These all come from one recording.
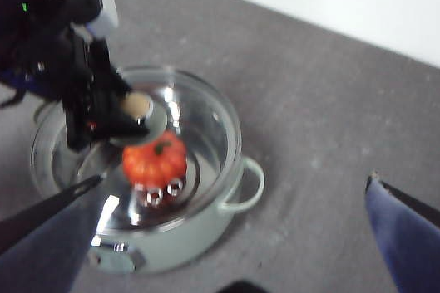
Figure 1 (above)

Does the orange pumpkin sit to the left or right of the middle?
Left
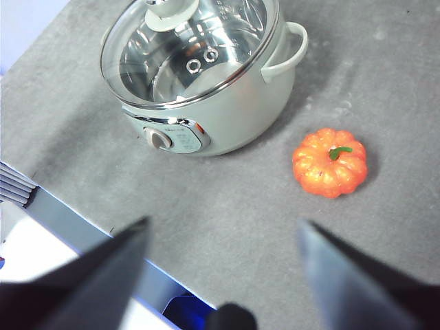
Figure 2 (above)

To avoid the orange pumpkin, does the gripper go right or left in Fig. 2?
Left
